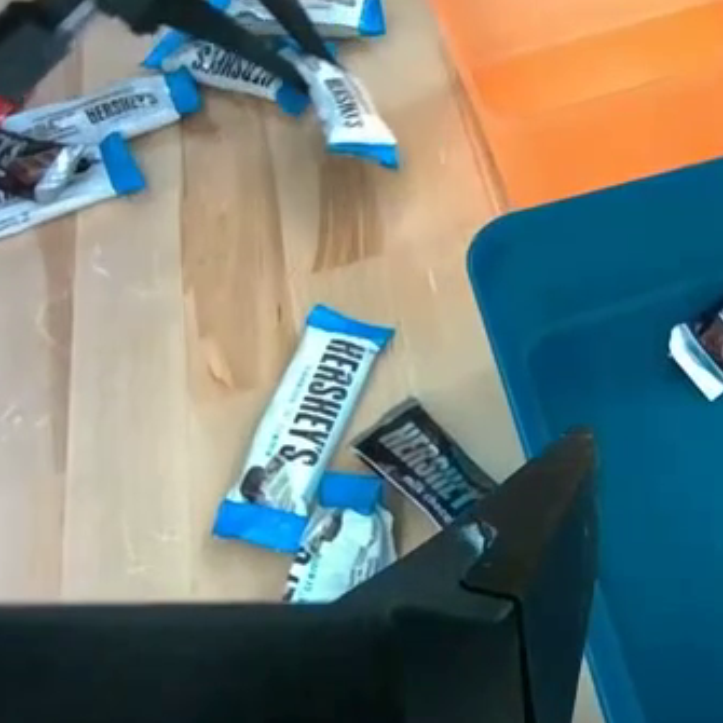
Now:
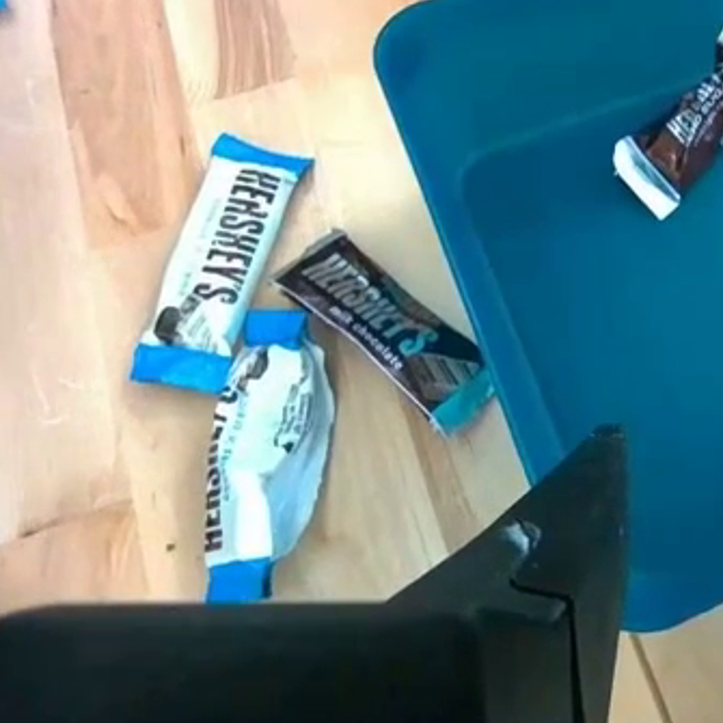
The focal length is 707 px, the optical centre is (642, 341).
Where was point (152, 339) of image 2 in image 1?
[236, 496]
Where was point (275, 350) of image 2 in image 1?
[349, 513]
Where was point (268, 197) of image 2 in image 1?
[353, 365]
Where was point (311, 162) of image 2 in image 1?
[392, 333]
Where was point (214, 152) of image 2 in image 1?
[309, 322]
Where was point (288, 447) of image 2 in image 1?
hidden
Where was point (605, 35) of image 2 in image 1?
[666, 236]
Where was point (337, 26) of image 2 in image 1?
[425, 211]
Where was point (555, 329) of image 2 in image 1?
[608, 502]
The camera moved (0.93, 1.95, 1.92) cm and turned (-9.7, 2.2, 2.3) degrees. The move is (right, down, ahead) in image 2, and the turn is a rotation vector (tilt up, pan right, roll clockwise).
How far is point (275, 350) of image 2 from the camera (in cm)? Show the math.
Same point in image 1: (349, 513)
Lens distortion: small
Without the rotation = (349, 513) rotated by (9.7, -2.2, -2.3) degrees = (330, 404)
Disparity in x = 330 - 275 = 55 px
Pixels from centre = 330 - 642 = -312 px
Depth = (focal length * move right - pixels from centre * move ahead) / disparity = (707 * 0.93 - (-312) * 1.92) / 55 = (657.51 - (-599.04)) / 55 = 1256.55 / 55 = 22.8 cm
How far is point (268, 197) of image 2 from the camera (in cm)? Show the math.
Same point in image 1: (353, 365)
Lens distortion: small
Without the rotation = (353, 365) rotated by (9.7, -2.2, -2.3) degrees = (317, 257)
Disparity in y = 257 - 197 = 60 px
Pixels from centre = 257 - 341 = -84 px
Depth = (focal length * move down - pixels from centre * move ahead) / disparity = (707 * 1.95 - (-84) * 1.92) / 60 = (1378.65 - (-161.28)) / 60 = 1539.93 / 60 = 25.7 cm
